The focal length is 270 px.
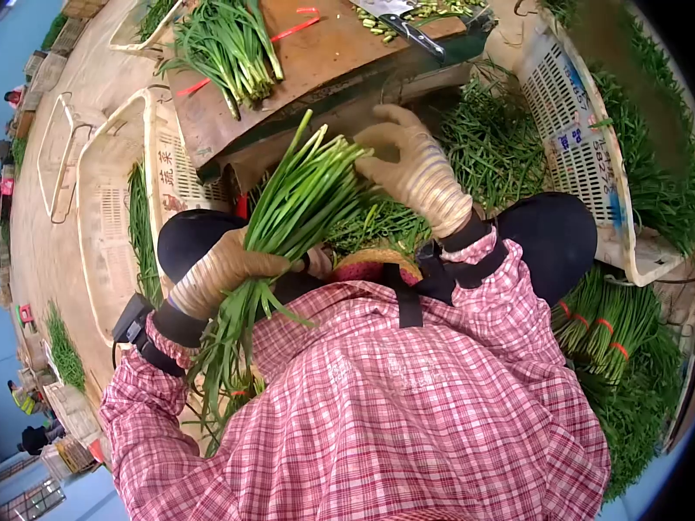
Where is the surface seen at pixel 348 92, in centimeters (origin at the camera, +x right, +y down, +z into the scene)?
(1.0, -32.8, 44.9)

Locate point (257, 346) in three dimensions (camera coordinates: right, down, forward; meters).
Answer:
(-0.140, 0.136, 0.388)

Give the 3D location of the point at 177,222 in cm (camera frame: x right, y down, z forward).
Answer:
(-25.6, -6.0, 34.2)

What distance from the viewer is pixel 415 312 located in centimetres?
34.2

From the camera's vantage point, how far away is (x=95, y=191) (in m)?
0.57

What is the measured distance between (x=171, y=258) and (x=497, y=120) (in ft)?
2.79

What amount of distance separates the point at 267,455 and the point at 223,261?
202 mm

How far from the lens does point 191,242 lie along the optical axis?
0.36 meters

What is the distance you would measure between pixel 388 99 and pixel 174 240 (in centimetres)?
51.1

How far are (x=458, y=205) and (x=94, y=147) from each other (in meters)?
1.00

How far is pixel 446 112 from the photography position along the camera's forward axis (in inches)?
24.35

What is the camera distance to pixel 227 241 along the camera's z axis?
29.1cm

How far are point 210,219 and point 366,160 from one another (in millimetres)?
252

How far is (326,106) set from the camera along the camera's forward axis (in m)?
0.47

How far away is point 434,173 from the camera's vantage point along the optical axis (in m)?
0.24

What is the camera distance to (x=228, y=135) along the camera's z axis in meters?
0.37

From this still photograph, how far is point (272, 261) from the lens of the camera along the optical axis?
29.4cm

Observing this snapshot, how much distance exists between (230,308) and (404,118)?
0.30m
